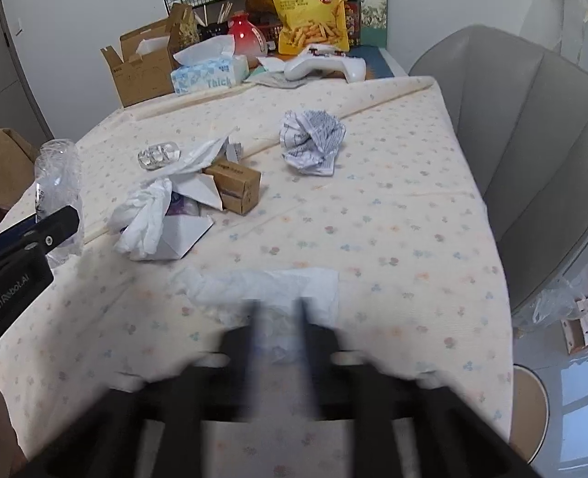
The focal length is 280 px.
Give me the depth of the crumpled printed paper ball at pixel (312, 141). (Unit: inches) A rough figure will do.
About 10in from the camera.

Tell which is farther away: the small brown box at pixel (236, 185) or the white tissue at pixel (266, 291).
It's the small brown box.

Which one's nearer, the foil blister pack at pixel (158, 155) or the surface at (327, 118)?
The surface at (327, 118) is in front.

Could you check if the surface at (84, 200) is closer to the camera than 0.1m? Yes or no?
No

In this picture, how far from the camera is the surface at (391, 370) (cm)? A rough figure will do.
That's 15cm.

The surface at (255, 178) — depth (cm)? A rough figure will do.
The depth is 23cm.

